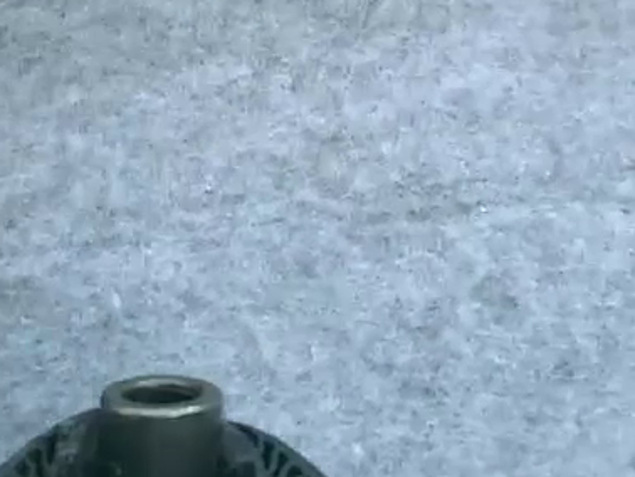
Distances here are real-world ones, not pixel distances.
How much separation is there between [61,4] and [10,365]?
0.100 metres

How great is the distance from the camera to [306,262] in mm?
176

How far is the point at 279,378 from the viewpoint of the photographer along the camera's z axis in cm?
16.5

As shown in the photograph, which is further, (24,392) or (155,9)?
(155,9)

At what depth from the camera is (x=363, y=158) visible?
188 mm

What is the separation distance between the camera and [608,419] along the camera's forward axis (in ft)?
0.538

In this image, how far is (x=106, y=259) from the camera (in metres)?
0.176

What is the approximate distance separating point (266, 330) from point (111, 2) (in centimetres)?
10.1

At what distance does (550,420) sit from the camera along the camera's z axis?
0.163 meters

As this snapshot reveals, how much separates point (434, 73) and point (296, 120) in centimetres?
3.7

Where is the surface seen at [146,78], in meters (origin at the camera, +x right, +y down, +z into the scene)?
(-0.044, -0.041, 0.196)

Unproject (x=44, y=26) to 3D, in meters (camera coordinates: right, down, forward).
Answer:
(-0.073, -0.056, 0.202)

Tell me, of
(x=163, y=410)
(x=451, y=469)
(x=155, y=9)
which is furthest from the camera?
(x=155, y=9)

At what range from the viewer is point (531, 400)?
16.5 centimetres

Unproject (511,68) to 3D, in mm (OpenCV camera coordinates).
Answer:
(48, -42, 200)

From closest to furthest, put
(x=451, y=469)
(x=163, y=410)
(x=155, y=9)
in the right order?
(x=163, y=410)
(x=451, y=469)
(x=155, y=9)

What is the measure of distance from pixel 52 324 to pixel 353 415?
0.233 feet

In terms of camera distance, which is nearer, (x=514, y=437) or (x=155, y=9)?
(x=514, y=437)

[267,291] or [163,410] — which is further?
[267,291]

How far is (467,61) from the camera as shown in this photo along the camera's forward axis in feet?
0.656

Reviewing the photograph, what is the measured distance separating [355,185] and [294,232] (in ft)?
0.062

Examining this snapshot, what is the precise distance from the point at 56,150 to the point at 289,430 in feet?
0.298

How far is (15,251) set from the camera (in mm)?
176
